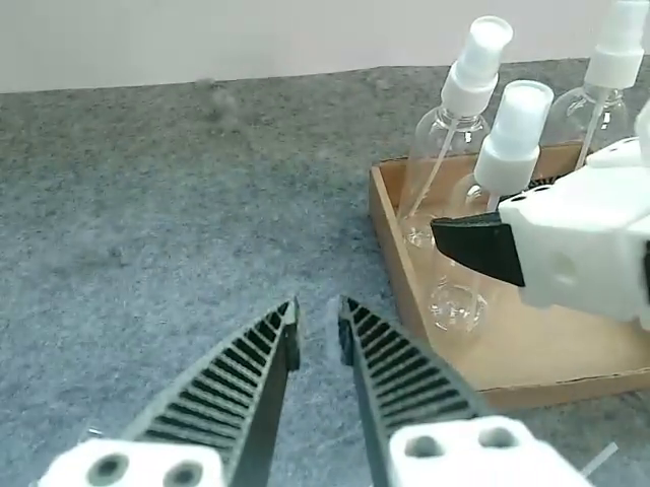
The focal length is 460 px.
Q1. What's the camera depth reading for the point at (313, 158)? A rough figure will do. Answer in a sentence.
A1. I'd say 35 cm.

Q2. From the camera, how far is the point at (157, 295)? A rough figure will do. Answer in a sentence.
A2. The depth is 27 cm.

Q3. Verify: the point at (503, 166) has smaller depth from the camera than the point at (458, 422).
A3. No

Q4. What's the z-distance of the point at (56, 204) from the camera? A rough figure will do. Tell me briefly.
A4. Estimated at 32 cm.

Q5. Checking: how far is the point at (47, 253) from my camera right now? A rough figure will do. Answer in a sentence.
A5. It's about 29 cm away.

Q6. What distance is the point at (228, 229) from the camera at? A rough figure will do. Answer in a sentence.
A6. That's 31 cm.

